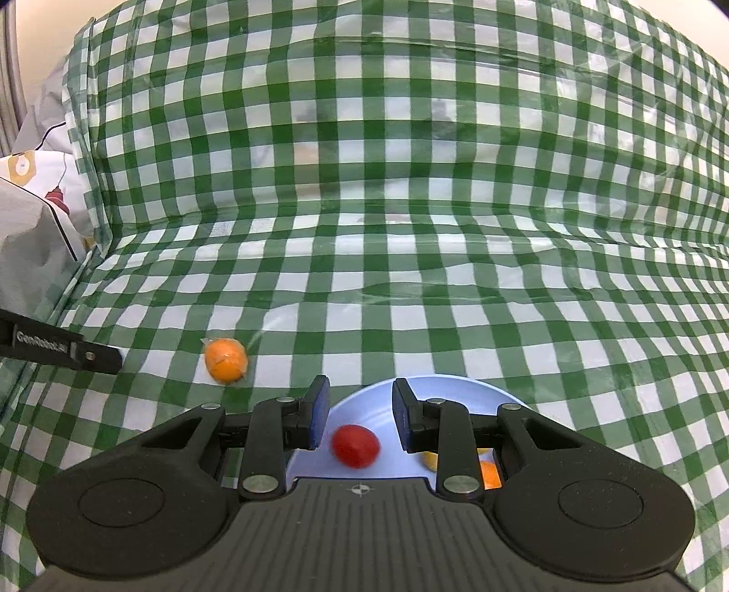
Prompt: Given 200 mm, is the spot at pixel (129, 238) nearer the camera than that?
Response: no

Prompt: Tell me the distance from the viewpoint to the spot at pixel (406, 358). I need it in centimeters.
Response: approximately 29.1 cm

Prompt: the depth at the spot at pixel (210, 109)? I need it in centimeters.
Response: approximately 37.0 cm

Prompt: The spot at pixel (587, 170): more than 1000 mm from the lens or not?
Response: no

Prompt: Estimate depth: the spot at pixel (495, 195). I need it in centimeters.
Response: approximately 44.9 cm

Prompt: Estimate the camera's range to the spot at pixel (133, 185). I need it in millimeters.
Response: approximately 416 mm

